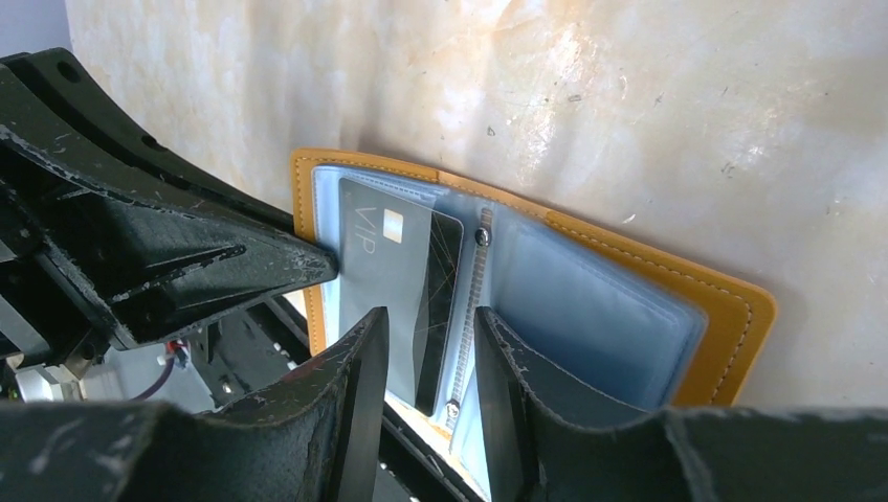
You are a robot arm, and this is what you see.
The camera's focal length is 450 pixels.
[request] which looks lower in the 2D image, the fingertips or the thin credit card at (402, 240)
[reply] The fingertips
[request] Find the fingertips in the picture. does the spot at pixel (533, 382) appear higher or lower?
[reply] Lower
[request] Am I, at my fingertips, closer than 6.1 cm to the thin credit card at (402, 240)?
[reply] Yes
